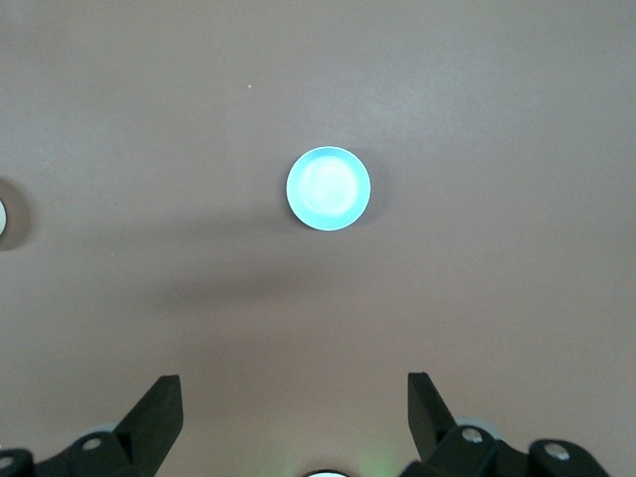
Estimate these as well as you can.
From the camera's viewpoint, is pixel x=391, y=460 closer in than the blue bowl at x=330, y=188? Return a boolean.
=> False
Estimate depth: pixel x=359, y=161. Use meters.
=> 0.551
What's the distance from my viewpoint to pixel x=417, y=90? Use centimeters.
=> 56.3
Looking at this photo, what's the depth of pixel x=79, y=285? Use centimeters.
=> 63.8
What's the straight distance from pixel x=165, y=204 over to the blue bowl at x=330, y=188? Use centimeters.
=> 26.1
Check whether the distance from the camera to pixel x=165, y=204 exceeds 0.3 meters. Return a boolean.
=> True
